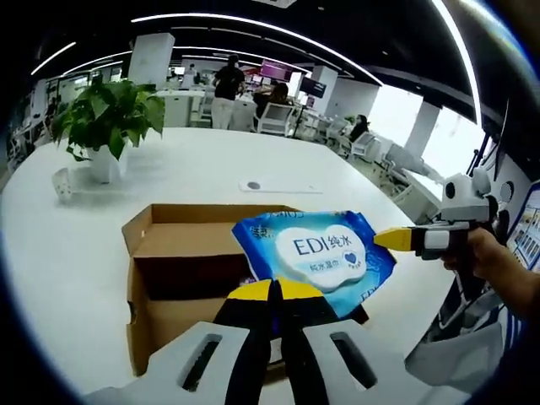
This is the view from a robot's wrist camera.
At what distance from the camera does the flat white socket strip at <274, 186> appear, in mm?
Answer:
568 millimetres.
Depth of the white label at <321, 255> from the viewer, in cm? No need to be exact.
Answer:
15 centimetres.
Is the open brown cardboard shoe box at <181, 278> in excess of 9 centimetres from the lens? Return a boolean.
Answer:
True
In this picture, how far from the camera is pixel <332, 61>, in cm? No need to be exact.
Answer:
452 centimetres.
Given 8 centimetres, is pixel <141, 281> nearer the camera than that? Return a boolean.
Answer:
False
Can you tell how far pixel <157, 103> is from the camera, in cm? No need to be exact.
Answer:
39 centimetres.
